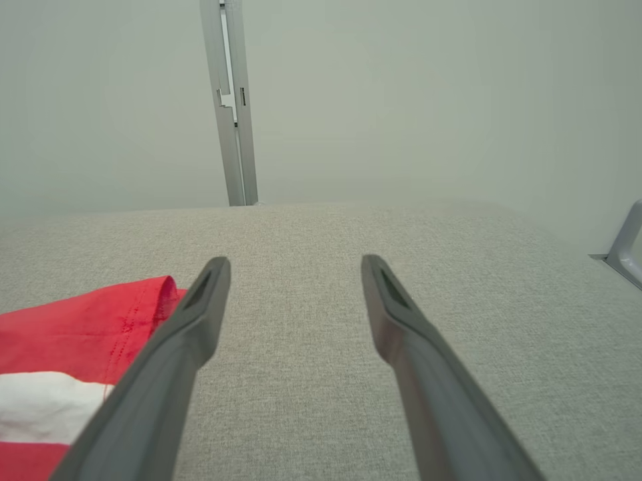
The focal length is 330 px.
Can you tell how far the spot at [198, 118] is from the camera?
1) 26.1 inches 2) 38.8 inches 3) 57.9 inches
1
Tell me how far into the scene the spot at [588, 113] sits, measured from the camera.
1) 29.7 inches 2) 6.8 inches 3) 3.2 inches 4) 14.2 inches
1
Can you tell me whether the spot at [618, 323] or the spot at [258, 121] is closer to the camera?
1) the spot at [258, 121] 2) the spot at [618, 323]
2
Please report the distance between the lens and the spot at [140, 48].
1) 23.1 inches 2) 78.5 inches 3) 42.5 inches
1
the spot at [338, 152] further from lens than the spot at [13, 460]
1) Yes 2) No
1
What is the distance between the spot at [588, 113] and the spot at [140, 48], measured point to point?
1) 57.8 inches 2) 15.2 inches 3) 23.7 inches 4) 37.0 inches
4
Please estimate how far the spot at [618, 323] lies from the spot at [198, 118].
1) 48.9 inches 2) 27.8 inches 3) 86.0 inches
2
